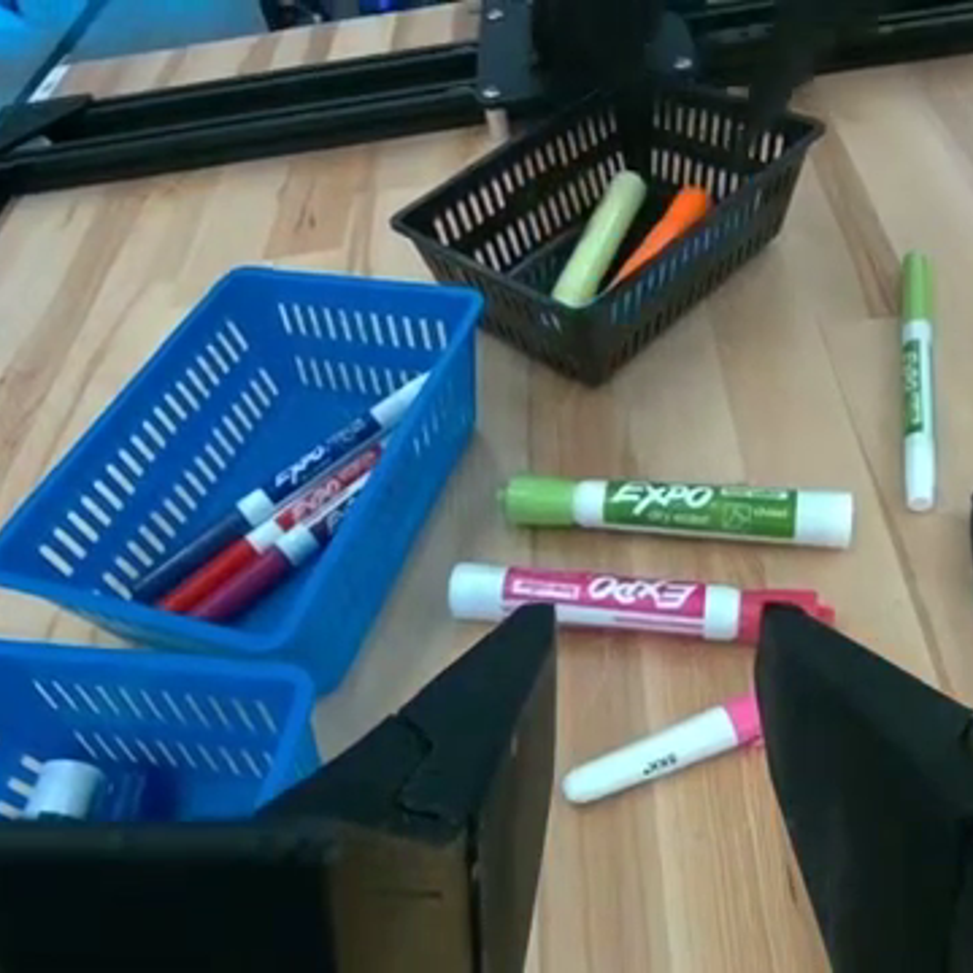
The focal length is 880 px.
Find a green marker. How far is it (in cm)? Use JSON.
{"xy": [766, 514], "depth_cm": 29.0}
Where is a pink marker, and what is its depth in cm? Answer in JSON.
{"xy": [698, 609], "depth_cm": 26.9}
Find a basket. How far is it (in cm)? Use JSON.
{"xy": [495, 228], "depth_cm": 39.5}
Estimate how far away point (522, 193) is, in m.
0.40
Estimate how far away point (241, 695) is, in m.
0.23
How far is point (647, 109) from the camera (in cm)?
42.0
